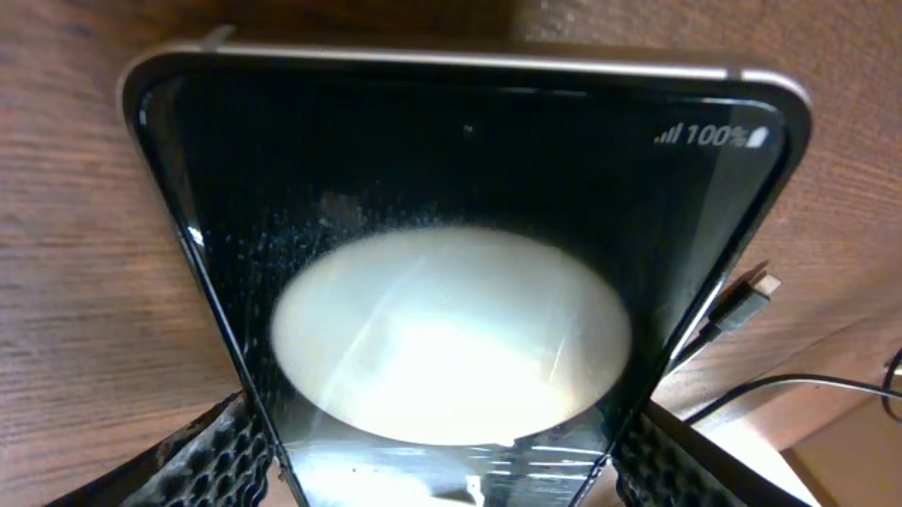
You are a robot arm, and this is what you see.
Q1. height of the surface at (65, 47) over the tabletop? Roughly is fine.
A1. 0 cm

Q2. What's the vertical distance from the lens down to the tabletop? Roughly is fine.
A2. 6 cm

